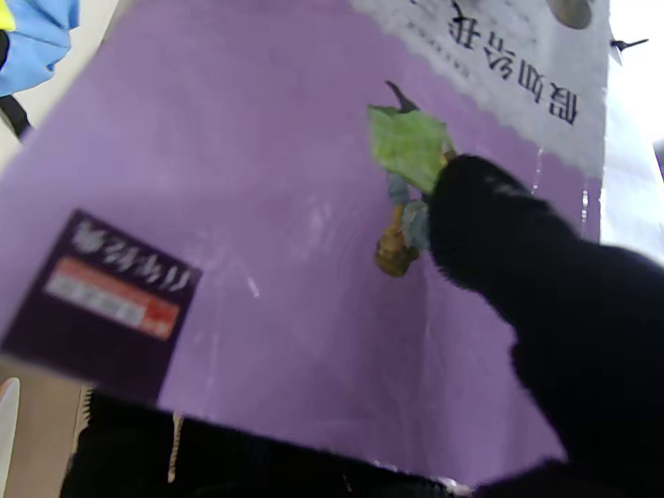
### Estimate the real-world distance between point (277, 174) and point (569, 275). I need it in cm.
It's about 6.3 cm.

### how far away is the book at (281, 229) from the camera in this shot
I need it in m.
0.088 m or so.

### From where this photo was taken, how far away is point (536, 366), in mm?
63 mm or so.

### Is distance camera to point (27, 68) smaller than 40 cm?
yes

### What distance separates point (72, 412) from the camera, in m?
Looks like 0.415 m.

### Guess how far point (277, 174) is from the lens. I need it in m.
0.091 m.

